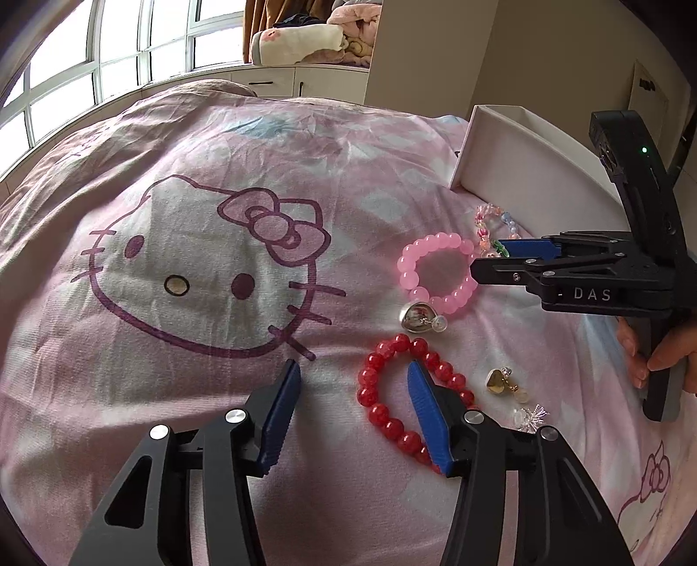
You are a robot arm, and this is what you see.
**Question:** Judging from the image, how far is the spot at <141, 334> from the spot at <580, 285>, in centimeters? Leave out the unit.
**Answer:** 20.5

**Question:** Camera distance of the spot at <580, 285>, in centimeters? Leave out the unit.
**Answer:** 9.2

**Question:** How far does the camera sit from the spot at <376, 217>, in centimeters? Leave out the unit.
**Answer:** 18.7

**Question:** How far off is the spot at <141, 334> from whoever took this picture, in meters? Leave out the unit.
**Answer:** 0.095

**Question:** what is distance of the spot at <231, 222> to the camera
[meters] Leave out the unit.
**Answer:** 0.149

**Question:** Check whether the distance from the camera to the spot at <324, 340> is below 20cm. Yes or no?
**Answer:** Yes

